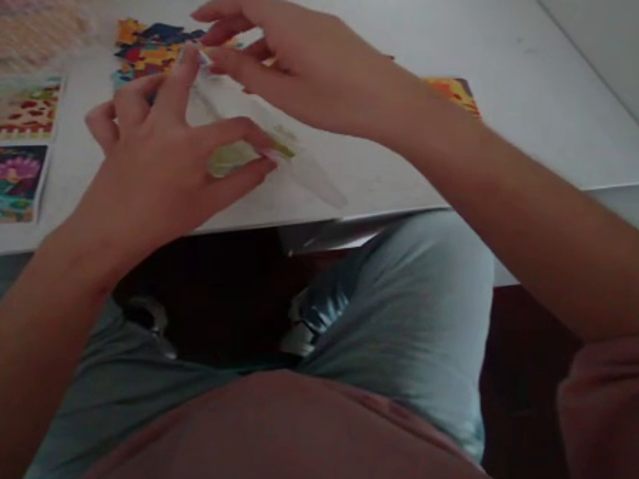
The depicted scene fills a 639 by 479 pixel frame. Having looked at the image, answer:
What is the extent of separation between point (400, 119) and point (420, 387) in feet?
1.412

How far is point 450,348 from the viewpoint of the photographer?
0.560 metres

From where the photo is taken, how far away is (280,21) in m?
0.207

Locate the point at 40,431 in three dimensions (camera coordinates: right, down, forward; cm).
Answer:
(-16.6, 14.5, 28.2)

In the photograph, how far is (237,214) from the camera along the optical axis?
47.3 centimetres

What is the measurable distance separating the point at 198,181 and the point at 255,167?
0.056 meters

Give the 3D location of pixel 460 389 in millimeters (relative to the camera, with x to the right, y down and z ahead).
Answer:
(142, 198, 569)

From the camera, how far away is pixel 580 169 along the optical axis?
1.855ft

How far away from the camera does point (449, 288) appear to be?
561 mm

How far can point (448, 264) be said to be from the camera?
1.863ft

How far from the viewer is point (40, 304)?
0.235 metres

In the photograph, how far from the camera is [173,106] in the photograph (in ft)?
0.831

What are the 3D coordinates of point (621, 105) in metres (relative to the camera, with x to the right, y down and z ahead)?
(0.371, -0.223, 0.574)

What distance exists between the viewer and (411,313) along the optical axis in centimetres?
56.7
